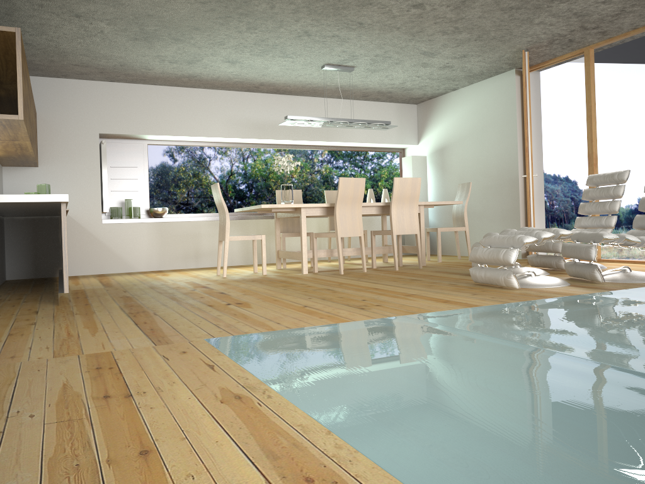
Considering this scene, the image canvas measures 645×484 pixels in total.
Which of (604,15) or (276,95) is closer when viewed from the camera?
(604,15)

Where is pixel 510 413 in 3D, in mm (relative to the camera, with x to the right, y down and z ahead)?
(499, 500, 1481)

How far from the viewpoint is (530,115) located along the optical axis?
634cm

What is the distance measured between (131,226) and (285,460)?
21.3 feet

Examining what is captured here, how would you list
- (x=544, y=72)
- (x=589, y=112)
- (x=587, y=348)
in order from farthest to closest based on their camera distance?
1. (x=544, y=72)
2. (x=589, y=112)
3. (x=587, y=348)

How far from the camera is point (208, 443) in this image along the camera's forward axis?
4.43ft

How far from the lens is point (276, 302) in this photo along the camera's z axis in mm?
3823

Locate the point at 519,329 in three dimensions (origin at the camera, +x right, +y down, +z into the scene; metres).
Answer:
(0.92, 0.49, 2.60)

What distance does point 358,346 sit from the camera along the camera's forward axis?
7.72 feet

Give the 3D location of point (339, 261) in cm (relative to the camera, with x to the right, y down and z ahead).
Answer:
(18, 38, 587)

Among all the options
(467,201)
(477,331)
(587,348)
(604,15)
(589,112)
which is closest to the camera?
(587,348)

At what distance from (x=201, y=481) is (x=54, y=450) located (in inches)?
17.2

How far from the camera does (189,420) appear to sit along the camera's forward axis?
152 centimetres

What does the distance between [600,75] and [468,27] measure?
179 centimetres

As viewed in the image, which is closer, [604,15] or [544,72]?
[604,15]

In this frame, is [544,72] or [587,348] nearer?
[587,348]

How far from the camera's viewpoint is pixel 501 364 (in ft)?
6.52

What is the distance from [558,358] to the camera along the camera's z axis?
2.04m

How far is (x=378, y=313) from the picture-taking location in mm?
3215

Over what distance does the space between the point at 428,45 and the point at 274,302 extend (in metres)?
3.71

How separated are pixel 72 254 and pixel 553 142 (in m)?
18.8

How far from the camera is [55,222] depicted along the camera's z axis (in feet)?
22.5

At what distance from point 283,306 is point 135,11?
3049mm
